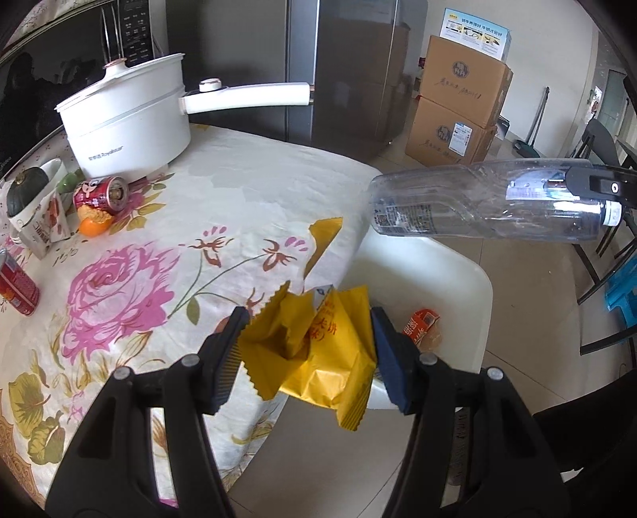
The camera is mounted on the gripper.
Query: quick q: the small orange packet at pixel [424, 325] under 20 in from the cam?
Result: yes
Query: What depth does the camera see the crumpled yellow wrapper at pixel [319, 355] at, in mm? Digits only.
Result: 100
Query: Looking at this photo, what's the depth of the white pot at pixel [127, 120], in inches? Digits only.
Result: 8.8
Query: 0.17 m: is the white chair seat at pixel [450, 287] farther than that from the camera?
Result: yes
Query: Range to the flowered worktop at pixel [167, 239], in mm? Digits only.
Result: 239
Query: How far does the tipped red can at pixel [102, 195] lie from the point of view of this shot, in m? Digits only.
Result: 0.230
